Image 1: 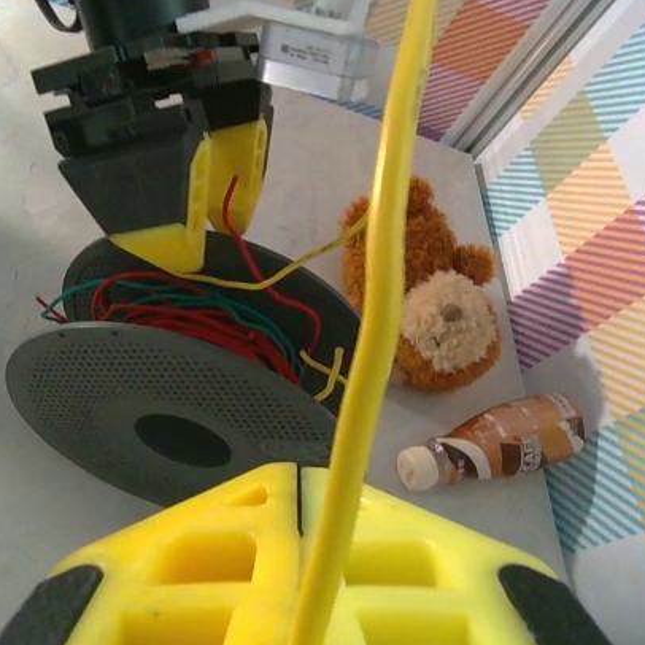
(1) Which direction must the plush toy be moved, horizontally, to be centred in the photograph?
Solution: left
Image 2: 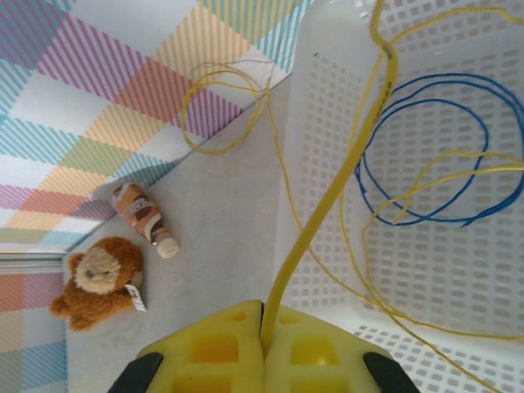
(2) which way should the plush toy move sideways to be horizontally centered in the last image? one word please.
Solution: right
